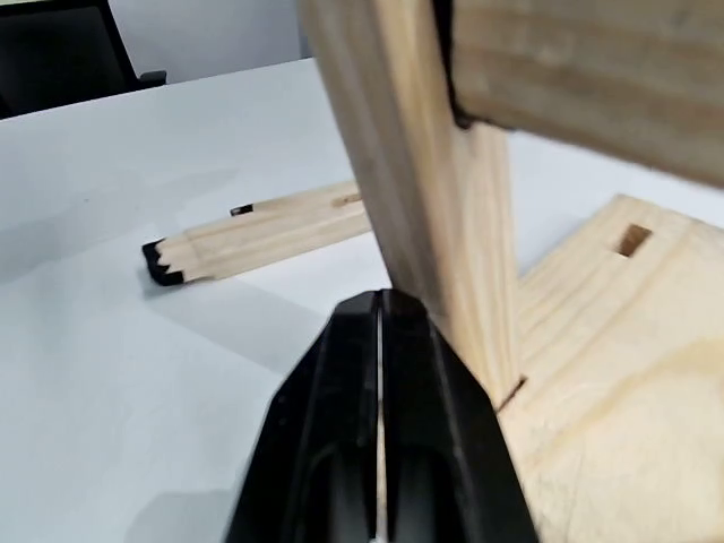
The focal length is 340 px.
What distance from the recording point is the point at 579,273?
0.177 meters

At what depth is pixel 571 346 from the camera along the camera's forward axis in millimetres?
143

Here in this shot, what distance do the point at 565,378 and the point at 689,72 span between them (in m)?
0.112

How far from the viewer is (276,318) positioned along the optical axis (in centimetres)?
18.7

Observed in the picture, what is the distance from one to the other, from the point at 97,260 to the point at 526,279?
26.9 cm

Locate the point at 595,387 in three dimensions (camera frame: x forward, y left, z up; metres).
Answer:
(0.129, -0.086, -0.037)

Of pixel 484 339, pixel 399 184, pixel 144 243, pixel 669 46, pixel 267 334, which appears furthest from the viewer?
pixel 144 243

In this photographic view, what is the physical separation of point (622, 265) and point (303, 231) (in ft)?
0.602

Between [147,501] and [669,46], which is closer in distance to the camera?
[669,46]

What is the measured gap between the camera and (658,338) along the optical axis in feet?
0.474

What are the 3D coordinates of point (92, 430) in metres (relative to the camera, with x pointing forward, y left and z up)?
(0.144, 0.115, -0.060)

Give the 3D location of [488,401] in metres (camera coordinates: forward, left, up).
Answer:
(0.064, -0.023, -0.021)

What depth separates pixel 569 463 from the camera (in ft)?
0.358

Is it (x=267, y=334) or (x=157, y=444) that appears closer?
(x=157, y=444)

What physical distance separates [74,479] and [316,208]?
7.55 inches

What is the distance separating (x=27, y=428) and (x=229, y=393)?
0.278 feet

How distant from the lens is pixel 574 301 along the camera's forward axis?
6.37 inches

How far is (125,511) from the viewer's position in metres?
0.122

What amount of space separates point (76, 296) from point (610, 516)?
274 mm

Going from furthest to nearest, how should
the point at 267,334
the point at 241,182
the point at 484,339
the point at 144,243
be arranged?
the point at 241,182 > the point at 144,243 > the point at 267,334 > the point at 484,339

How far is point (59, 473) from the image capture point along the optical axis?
131 mm

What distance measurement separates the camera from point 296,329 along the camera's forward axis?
18.0 cm
